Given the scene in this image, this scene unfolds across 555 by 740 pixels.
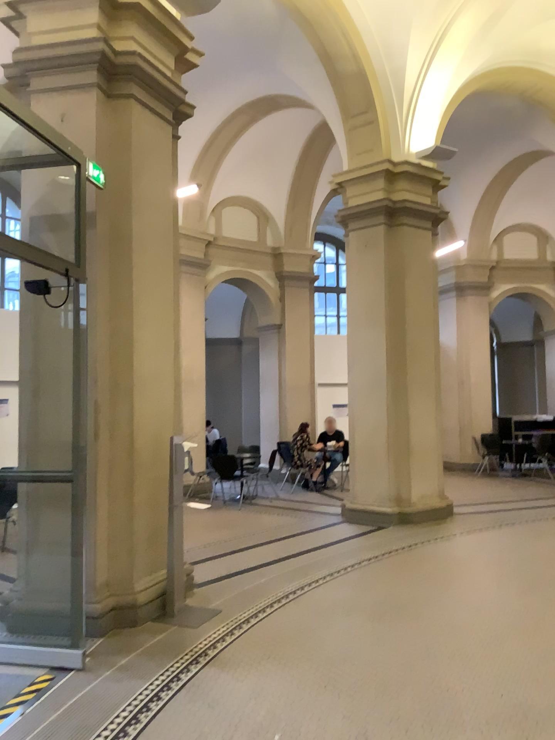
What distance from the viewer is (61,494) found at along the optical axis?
4480 mm

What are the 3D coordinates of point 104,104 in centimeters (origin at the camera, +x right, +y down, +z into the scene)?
(-131, -198, 462)

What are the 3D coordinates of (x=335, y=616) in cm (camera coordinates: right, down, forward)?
(41, 180, 449)

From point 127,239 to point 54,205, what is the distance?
0.58m

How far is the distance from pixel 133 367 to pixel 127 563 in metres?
1.48

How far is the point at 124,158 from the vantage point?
4.84 metres

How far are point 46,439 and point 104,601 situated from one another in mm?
1231

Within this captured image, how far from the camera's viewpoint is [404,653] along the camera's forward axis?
384 centimetres

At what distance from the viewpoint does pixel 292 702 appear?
326 cm

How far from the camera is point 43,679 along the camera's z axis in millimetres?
3592

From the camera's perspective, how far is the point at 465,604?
467 cm

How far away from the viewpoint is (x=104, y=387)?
15.1 feet

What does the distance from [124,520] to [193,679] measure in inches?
56.9

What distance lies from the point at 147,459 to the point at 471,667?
2.67m

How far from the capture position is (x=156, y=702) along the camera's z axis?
10.8 ft

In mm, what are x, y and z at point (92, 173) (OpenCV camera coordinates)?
(-1344, -1403, 4457)

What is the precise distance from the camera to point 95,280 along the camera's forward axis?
454 cm
